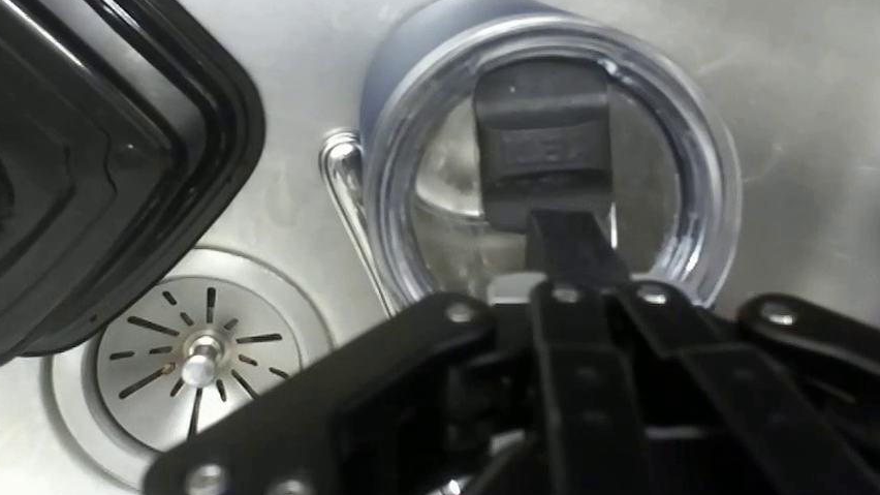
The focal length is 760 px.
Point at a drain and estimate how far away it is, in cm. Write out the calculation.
Position in the image: (220, 334)
Endpoints: (70, 435), (287, 282)
Size in pixels = √((287 − 70)² + (435 − 282)²) = 266 px
Real size ≈ 10.9 cm
Depth = focal length × real size / size in pixels = 760 × 10.9 / 266 = 31.1 cm
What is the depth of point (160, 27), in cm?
25.2
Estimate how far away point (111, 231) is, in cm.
23.3
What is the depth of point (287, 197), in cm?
28.4
